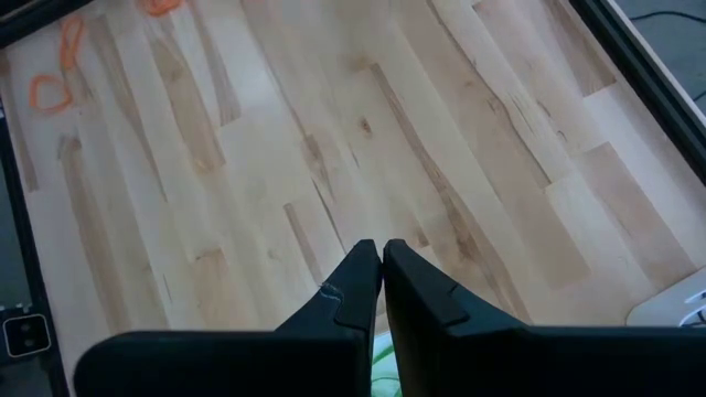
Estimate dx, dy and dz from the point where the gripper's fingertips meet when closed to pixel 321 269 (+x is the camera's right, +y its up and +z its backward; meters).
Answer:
(-0.044, -0.061, -0.290)

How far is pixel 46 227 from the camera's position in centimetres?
46.0

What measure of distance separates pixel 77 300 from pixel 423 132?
46.4cm

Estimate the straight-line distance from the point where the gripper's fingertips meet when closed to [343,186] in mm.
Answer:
306

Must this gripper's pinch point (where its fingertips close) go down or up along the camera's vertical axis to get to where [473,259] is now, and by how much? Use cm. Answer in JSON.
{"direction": "down", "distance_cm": 4.7}

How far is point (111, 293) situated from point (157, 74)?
0.946ft

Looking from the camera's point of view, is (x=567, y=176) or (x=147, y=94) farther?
(x=147, y=94)

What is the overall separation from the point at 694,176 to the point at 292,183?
1.387ft

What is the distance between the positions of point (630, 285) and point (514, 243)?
11.5 centimetres

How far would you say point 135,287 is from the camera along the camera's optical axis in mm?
427

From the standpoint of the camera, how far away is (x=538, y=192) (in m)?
0.381

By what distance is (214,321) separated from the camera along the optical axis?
40.5 centimetres

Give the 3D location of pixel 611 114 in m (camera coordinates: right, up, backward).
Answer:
(0.282, 0.091, -0.384)

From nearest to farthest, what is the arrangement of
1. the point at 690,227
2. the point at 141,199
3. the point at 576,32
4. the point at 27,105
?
the point at 690,227 < the point at 576,32 < the point at 141,199 < the point at 27,105

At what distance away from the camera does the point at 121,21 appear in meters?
0.505

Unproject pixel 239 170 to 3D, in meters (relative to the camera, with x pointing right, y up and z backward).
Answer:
(-0.136, 0.033, -0.435)

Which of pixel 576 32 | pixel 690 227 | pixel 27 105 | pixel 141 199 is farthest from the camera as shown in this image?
pixel 27 105

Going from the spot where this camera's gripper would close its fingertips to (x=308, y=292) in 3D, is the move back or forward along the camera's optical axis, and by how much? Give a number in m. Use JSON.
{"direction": "forward", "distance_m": 0.287}

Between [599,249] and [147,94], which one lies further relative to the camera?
[147,94]

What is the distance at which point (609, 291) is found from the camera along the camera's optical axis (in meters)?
0.354

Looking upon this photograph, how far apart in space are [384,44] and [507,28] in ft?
0.479

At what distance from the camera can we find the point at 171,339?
34 mm

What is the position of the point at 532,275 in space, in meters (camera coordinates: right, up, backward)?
(0.186, -0.080, -0.367)

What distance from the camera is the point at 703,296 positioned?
338 mm

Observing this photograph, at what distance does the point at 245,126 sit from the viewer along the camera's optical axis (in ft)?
1.461

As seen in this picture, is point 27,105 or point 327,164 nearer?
point 327,164

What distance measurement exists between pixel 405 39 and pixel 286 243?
0.284 meters
